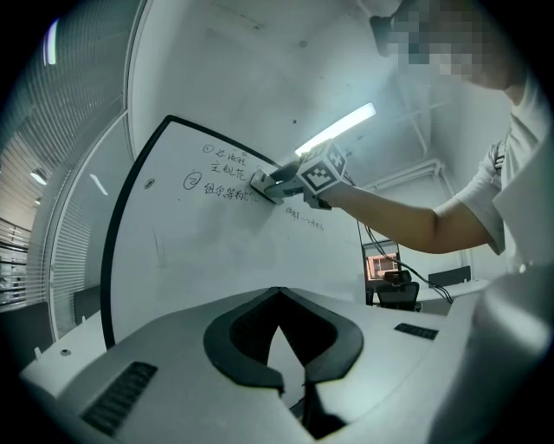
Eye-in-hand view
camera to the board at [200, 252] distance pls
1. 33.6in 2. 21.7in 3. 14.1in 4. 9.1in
4
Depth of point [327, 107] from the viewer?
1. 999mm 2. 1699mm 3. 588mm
2
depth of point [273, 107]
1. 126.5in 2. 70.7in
2
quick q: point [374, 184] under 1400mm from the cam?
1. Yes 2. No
2
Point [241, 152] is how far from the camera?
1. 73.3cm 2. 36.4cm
2
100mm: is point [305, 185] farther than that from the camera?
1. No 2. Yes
2
